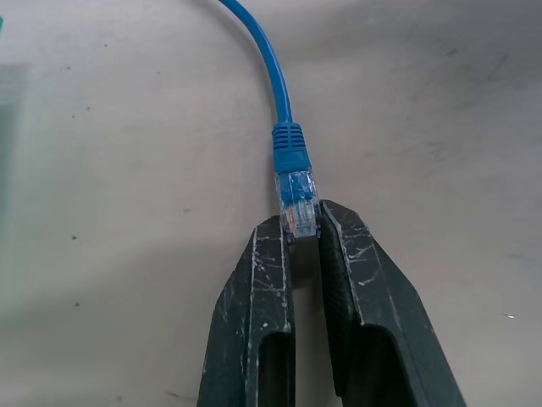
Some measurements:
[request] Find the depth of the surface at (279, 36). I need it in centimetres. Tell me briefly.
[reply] Seen from the camera, the surface at (279, 36) lies at a depth of 13.3 centimetres.
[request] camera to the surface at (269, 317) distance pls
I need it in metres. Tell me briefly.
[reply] The camera sees the surface at (269, 317) at a depth of 0.061 metres.
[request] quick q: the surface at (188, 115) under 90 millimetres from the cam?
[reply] no
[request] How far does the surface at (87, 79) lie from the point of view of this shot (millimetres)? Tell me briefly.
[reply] From where the picture was taken, the surface at (87, 79) is about 137 millimetres away.
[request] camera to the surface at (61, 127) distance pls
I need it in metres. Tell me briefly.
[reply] Measured from the camera, the surface at (61, 127) is 0.128 metres away.
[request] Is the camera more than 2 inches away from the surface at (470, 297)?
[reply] yes
